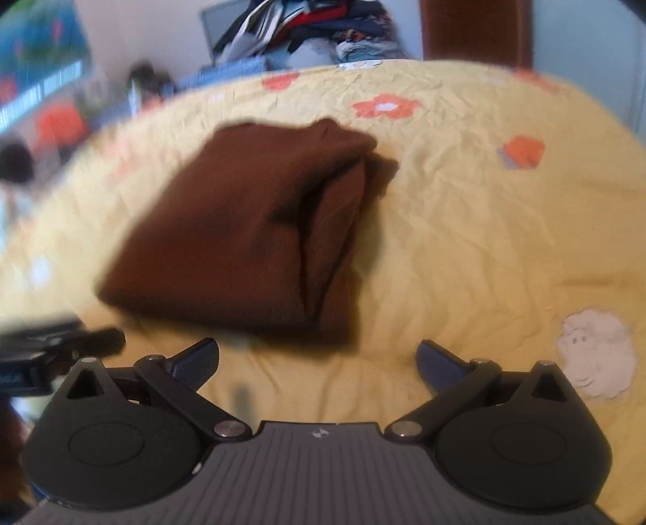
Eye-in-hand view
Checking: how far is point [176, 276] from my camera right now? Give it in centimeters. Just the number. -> 18.0
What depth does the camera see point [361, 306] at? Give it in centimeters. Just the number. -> 18.2
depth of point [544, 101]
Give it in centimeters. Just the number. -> 36.2
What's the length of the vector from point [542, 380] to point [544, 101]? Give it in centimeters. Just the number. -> 55.7
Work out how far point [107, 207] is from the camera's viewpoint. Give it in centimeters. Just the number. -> 34.3
